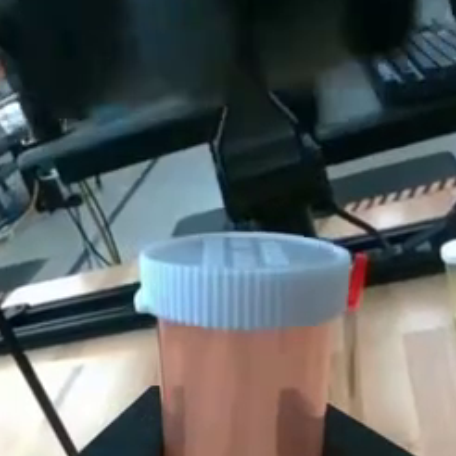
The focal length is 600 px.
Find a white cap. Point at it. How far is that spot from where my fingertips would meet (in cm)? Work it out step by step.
Where the fingertips would meet: pixel (231, 414), depth ≈ 11.0 cm
White cap: pixel (227, 278), depth ≈ 7.4 cm
Ahead = object depth - fingertip depth = 7.4 - 11.0 = -3.6 cm
Right of the fingertips ≈ -0.4 cm
Down from the fingertips ≈ -2.3 cm
Straight-line distance = √(ahead² + right² + down²) = √((-3.6)² + (-0.4)² + (-2.3)²) = 4.3 cm
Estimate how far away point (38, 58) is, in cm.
10.5
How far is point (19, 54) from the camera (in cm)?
10.5
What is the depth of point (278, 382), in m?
0.077
